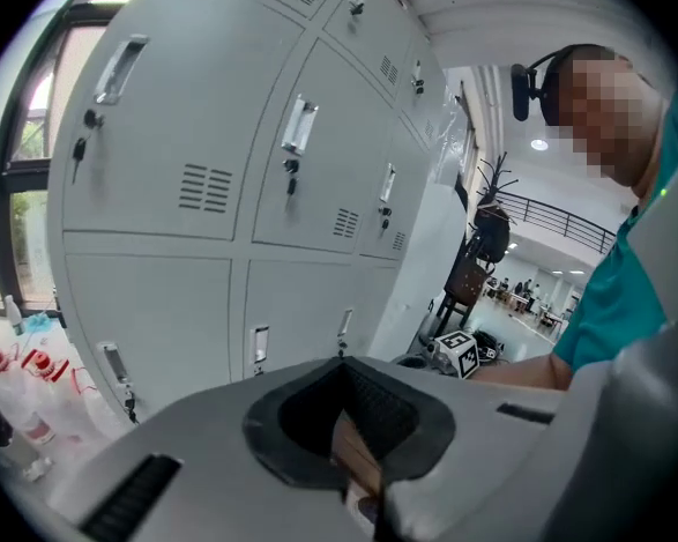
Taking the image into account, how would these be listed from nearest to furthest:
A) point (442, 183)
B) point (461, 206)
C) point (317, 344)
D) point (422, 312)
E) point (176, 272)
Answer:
point (176, 272) → point (317, 344) → point (461, 206) → point (442, 183) → point (422, 312)

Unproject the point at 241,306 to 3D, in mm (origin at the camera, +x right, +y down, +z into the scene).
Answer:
(-180, 66, 296)

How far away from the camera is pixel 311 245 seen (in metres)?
0.36

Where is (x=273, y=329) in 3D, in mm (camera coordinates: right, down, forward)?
(-147, 132, 366)

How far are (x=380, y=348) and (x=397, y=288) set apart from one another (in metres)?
0.32

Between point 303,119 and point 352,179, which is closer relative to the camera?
point 303,119

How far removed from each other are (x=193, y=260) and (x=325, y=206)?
255 mm

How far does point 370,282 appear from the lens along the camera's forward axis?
572 mm

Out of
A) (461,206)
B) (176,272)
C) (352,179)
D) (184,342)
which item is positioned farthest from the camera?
(461,206)

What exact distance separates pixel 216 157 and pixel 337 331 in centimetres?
53.1

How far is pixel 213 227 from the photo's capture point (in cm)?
21.9

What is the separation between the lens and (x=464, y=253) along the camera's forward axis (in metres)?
1.22

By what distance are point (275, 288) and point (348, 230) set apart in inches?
8.43

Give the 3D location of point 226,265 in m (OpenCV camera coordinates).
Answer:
(-0.180, -0.010, 0.253)

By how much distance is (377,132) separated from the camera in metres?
0.35

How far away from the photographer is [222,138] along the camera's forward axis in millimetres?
179

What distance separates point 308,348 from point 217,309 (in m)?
0.30

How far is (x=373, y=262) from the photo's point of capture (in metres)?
0.54

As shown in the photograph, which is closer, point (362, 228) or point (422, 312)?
point (362, 228)

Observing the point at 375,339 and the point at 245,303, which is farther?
the point at 375,339

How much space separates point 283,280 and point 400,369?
0.961ft

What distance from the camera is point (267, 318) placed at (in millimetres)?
345

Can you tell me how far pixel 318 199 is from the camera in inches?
12.84
